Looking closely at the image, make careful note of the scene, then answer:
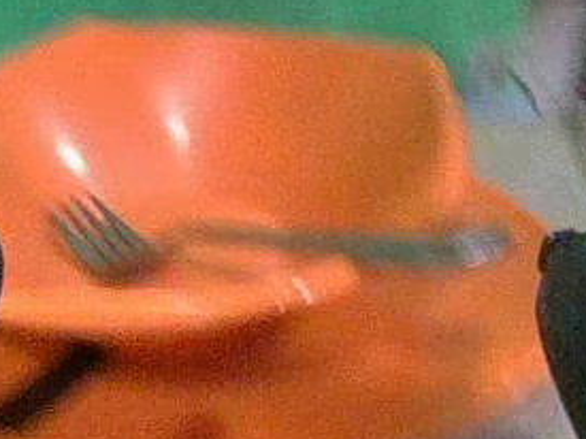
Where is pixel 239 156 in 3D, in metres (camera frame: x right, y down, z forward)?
(-0.020, -0.023, 0.308)

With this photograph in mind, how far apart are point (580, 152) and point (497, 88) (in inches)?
2.45

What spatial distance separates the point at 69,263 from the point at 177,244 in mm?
36

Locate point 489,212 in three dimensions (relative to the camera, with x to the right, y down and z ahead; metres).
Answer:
(0.061, -0.003, 0.287)

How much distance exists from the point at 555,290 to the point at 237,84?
0.227 metres

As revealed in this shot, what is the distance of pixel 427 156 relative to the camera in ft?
0.834

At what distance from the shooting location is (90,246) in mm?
285

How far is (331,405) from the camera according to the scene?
0.716 feet

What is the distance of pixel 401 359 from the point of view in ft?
0.747

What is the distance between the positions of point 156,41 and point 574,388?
0.254 metres

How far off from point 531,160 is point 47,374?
0.691ft

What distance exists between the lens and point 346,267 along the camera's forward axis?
193mm

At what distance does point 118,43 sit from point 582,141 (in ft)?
0.628

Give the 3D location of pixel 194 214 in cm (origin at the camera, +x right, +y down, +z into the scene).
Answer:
(-3.5, -0.2, 30.0)

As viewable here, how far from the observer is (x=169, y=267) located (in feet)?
0.908

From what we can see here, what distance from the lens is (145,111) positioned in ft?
1.039

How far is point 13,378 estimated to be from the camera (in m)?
0.226

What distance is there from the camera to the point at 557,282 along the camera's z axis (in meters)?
0.101
